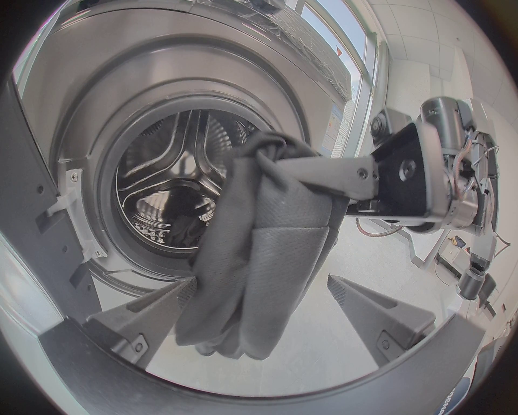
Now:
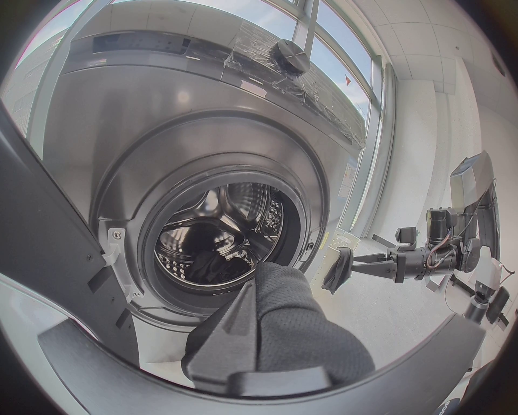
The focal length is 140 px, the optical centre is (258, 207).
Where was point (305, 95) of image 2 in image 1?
[280, 30]
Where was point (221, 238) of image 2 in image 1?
[202, 204]
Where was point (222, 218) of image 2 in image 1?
[202, 181]
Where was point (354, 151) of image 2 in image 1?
[339, 102]
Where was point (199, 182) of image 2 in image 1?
[159, 106]
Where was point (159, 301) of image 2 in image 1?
[125, 262]
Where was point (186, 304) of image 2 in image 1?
[156, 265]
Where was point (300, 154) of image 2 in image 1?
[276, 89]
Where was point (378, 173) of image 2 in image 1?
[366, 147]
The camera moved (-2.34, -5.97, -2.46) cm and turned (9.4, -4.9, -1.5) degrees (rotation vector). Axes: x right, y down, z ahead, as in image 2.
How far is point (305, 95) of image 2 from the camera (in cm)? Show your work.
Same point in image 1: (280, 30)
Lens distortion: too large to triangulate
Estimated depth ≈ 16.7 cm
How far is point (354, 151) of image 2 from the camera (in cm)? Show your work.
Same point in image 1: (339, 102)
Lens distortion: too large to triangulate
Estimated depth ≈ 29.4 cm
